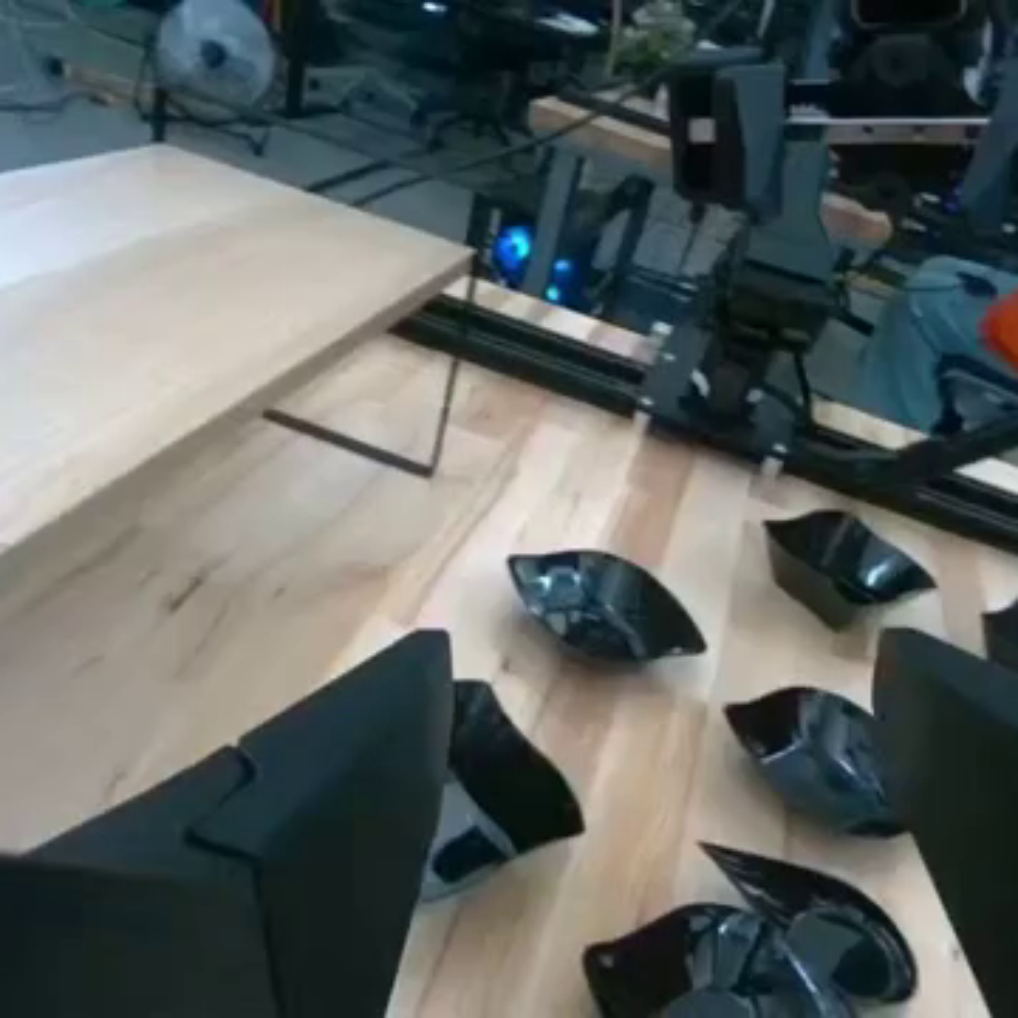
Tell me how far into the scene the glossy black teardrop-shaped mini plate seen at (609,609) sits, measured from the camera. Round it. Say it as you would aloud.
Forty-nine centimetres.
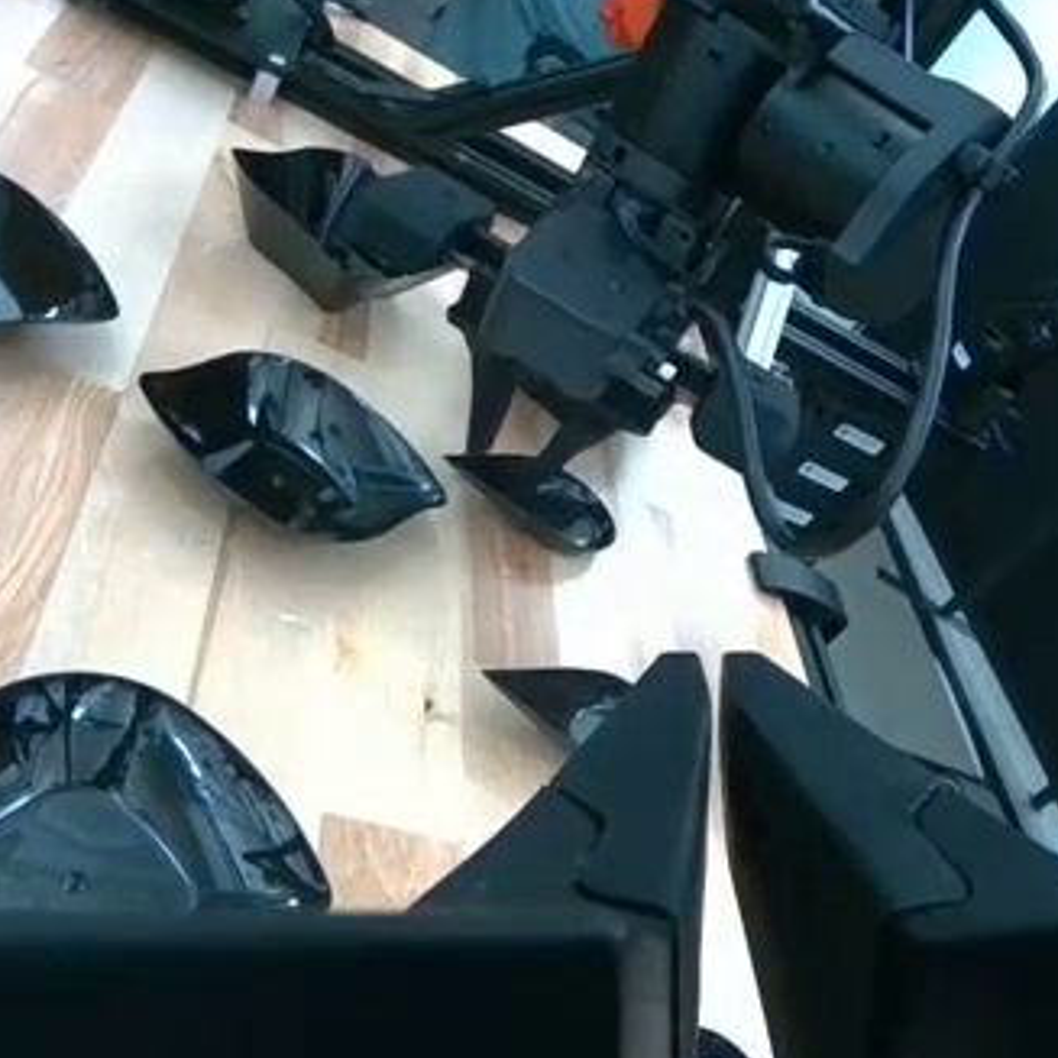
Tell me how far into the scene the glossy black teardrop-shaped mini plate seen at (72,804) sits, measured from the camera. Round it. Say it as you would aloud.
Twenty-five centimetres.
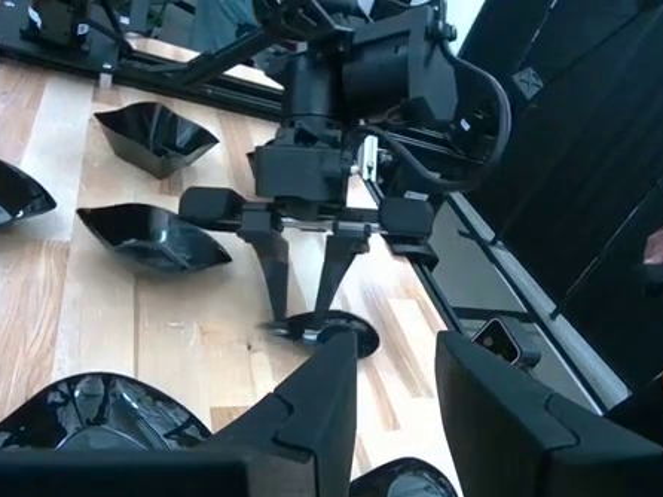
Tell me how far into the scene the glossy black teardrop plate seen at (141,231) sits, measured from the camera. Round it. Say it as you would aloud.
Thirty-six centimetres.
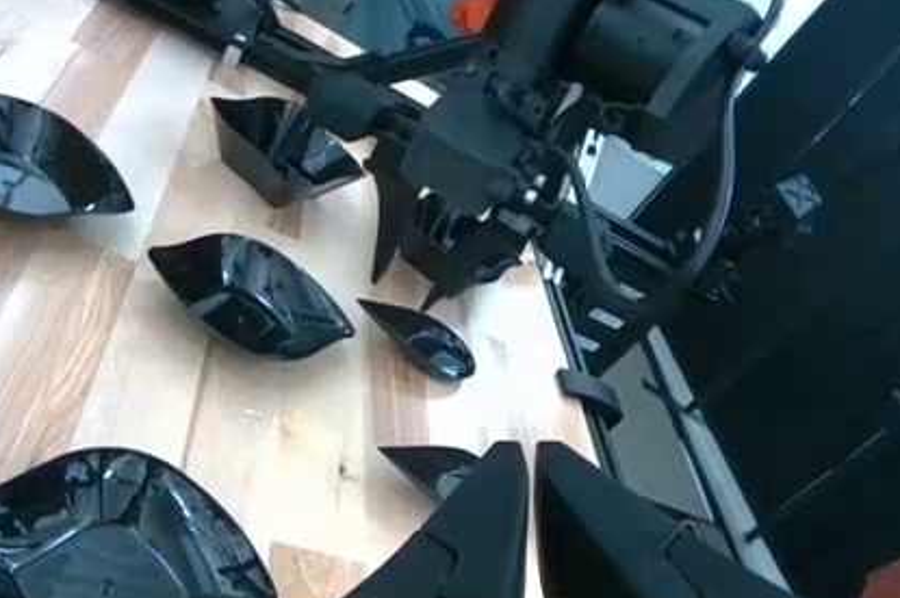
Tell me how far into the scene the glossy black teardrop plate seen at (259,302) sits, measured from the camera. Round it. Say it as you would aloud.
Thirty-six centimetres.
